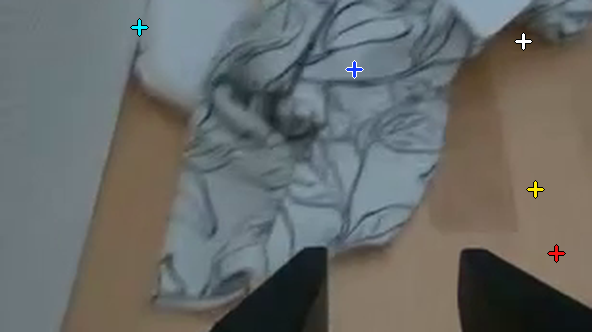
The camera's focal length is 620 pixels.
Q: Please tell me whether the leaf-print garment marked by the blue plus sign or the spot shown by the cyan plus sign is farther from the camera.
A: spot shown by the cyan plus sign
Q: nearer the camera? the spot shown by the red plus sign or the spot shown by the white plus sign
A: spot shown by the red plus sign
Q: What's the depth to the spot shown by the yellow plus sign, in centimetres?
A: 30.5
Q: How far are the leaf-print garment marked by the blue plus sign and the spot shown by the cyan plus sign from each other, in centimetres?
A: 13.7
